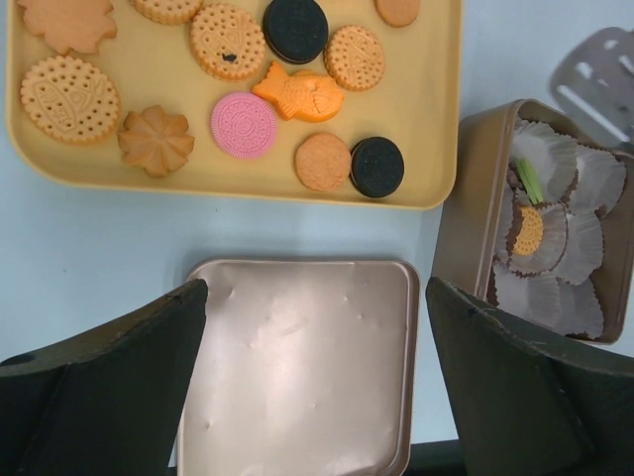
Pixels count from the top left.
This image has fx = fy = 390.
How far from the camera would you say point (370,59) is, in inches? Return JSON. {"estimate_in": 11.4}
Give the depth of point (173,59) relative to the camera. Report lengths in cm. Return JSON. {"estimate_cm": 24.3}
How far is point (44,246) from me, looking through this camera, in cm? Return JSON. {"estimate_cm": 22.2}
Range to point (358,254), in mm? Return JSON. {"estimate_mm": 307}
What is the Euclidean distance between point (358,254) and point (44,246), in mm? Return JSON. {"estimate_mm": 208}
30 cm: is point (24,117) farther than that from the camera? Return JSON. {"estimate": false}
